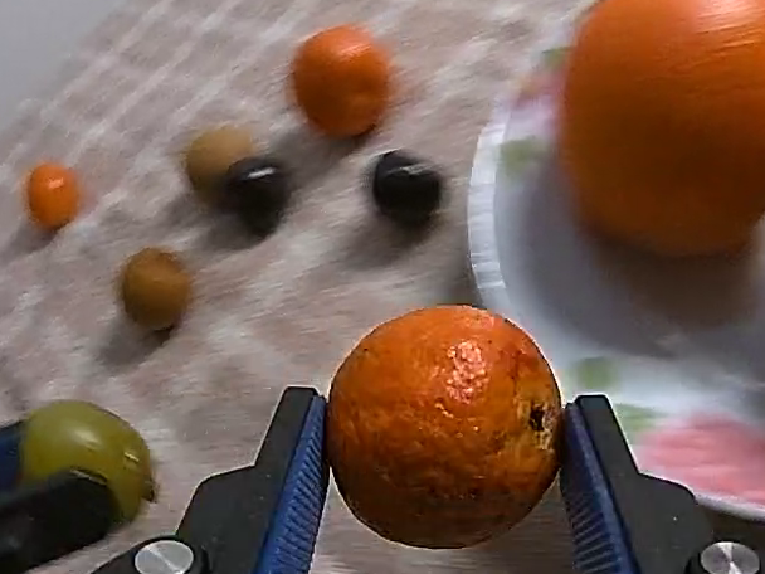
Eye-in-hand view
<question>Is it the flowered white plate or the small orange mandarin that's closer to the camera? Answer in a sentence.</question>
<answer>The small orange mandarin is closer.</answer>
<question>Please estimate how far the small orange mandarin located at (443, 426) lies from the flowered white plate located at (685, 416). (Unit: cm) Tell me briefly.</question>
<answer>roughly 7.0 cm</answer>
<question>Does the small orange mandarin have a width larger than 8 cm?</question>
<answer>No.</answer>
